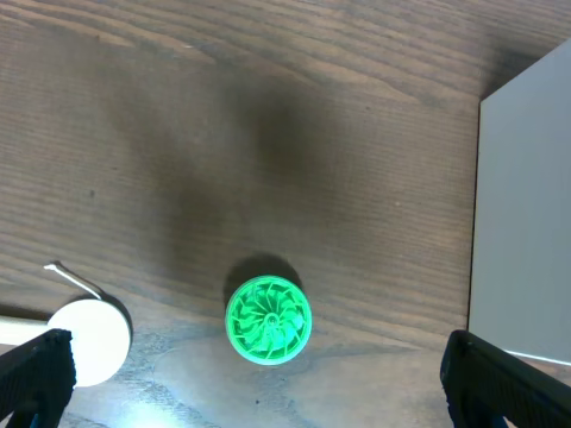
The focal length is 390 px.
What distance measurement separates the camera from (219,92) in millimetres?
278

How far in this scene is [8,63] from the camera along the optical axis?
0.833 ft

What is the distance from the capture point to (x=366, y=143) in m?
0.29

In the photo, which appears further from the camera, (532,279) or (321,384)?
(321,384)

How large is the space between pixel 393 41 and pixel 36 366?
322 mm

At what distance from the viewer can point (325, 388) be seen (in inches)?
9.82

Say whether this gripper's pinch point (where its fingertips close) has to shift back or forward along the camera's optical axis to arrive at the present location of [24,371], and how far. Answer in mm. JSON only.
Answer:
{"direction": "back", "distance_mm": 20}

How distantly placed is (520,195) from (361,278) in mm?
112

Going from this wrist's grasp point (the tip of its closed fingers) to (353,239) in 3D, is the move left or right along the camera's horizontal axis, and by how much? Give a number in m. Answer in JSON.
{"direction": "right", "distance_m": 0.056}

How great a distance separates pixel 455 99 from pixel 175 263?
24.7cm

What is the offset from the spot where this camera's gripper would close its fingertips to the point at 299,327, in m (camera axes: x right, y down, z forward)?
(0.017, 0.033, 0.135)

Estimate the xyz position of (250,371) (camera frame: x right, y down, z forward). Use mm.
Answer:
(-23, 100, 243)

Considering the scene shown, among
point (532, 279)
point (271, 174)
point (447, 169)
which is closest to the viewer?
point (532, 279)

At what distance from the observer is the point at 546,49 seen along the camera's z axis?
34.0cm

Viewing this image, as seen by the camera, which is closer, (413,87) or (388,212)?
(388,212)

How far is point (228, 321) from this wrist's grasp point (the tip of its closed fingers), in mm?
135

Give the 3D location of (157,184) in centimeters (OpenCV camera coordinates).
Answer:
(-8.7, -2.0, 25.6)

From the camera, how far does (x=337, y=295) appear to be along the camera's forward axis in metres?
0.26

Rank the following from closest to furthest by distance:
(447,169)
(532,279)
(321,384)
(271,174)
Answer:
1. (532,279)
2. (321,384)
3. (271,174)
4. (447,169)

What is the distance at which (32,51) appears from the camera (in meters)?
0.26

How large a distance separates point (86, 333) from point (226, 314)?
85 millimetres

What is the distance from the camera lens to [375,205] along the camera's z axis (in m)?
0.28

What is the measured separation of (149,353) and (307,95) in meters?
0.21

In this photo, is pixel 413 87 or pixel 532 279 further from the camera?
pixel 413 87

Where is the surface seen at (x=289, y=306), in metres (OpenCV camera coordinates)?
(0.002, 0.055, 0.230)

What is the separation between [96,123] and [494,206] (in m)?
0.28

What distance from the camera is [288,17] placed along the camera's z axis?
0.30 meters
